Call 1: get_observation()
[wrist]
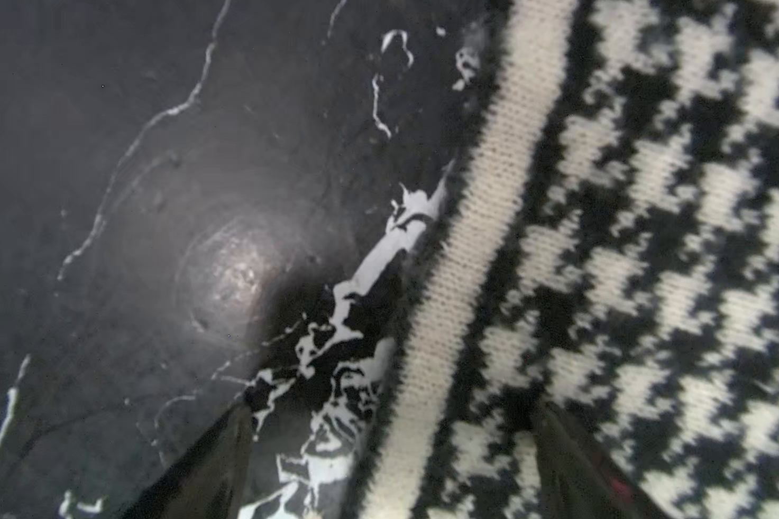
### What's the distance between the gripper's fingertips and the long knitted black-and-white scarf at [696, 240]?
Roughly 3.5 in

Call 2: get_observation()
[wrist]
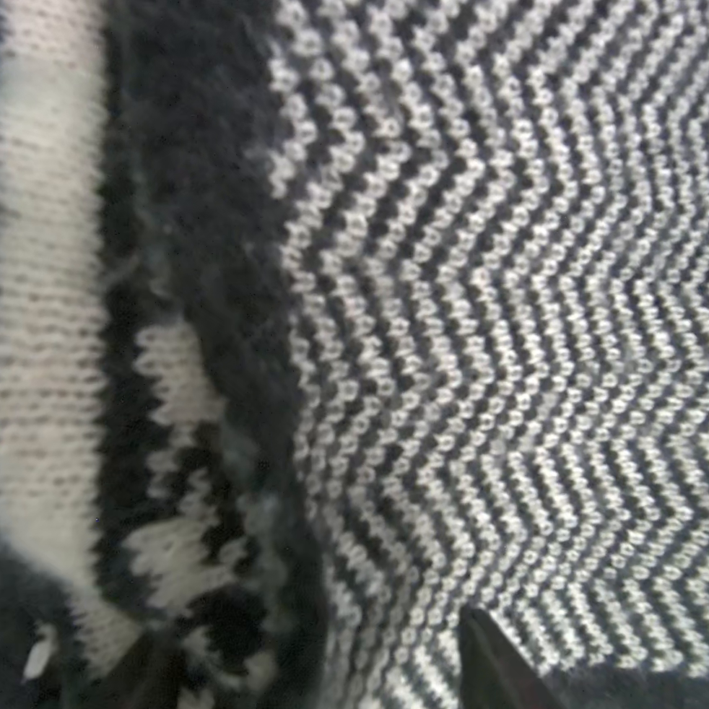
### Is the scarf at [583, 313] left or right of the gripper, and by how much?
Right by 2.3 in

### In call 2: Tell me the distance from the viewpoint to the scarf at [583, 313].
Roughly 4.4 in

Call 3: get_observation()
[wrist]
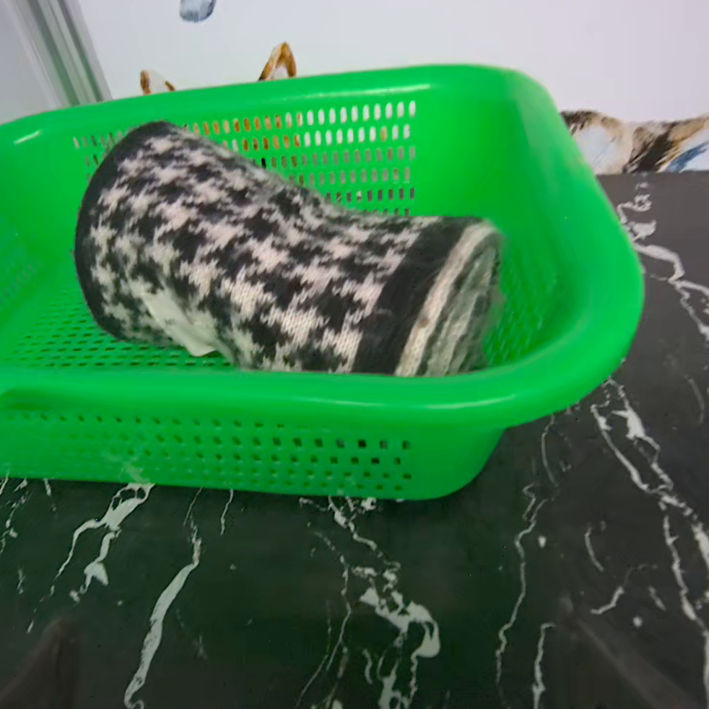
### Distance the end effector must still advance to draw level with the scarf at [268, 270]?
Roughly 4.8 in

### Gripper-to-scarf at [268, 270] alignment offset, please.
Left by 0.9 in and up by 1.3 in

